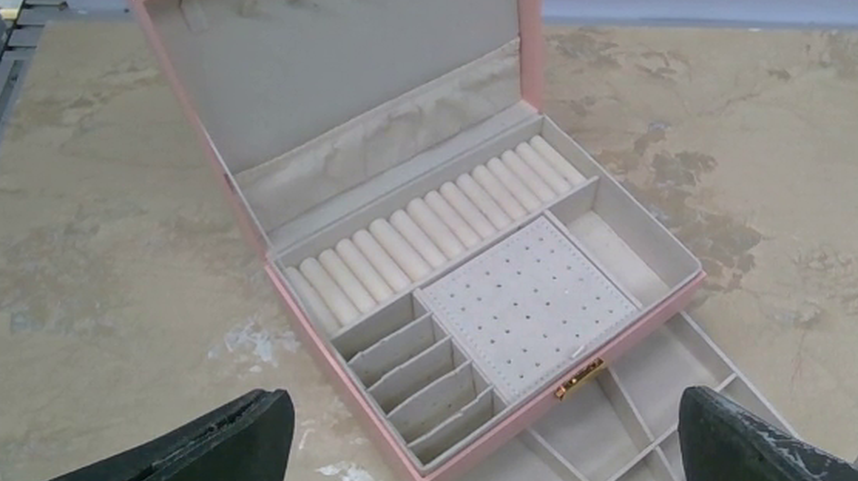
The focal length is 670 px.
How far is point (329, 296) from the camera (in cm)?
41.3
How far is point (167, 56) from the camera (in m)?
0.310
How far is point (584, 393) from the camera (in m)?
0.459
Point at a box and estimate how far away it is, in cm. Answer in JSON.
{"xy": [486, 284], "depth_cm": 42.1}
